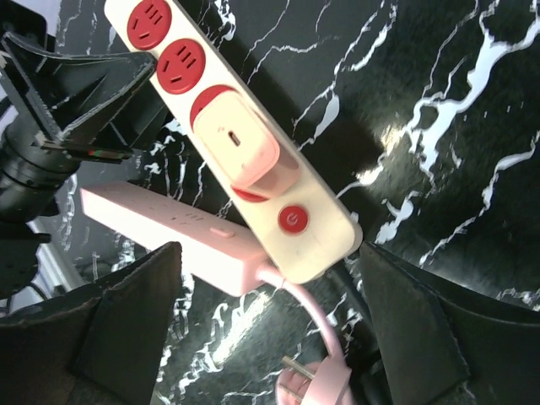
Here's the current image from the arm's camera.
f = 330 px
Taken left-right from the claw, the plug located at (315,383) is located 0.9in to the right.
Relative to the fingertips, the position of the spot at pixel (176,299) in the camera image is lower.
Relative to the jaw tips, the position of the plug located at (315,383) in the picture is lower.
